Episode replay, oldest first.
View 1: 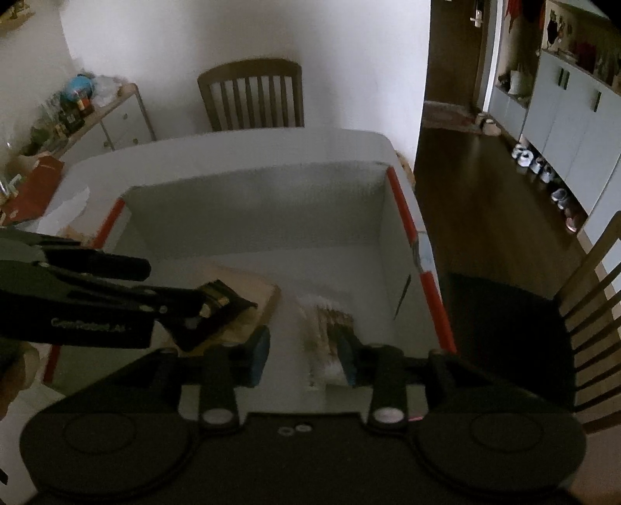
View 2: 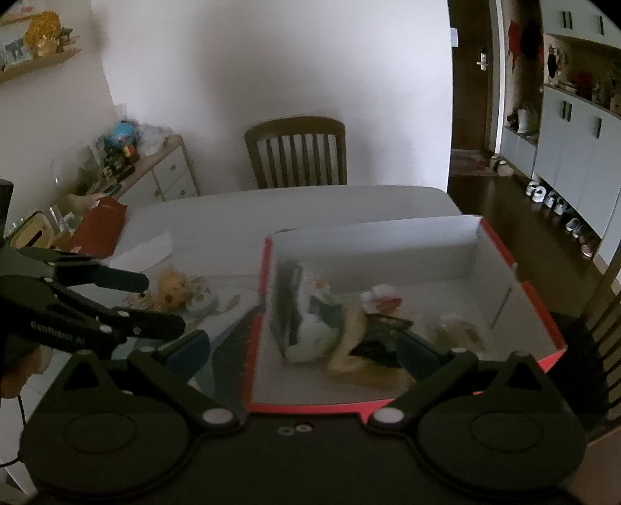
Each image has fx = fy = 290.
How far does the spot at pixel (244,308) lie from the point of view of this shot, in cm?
41.2
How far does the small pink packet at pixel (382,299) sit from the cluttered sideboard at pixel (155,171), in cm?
111.4
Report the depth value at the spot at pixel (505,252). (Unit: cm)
26.8
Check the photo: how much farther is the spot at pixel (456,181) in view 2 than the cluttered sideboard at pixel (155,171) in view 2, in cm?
110.3
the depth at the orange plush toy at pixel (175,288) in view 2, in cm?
40.1
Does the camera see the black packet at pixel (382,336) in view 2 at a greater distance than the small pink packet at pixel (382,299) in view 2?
No
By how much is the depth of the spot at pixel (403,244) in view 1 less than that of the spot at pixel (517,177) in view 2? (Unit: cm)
190.2
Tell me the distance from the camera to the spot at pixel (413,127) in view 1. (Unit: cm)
114.8
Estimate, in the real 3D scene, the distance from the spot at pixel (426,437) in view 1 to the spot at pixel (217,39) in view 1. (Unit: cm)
131.9
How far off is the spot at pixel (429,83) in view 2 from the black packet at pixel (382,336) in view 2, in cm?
121.1
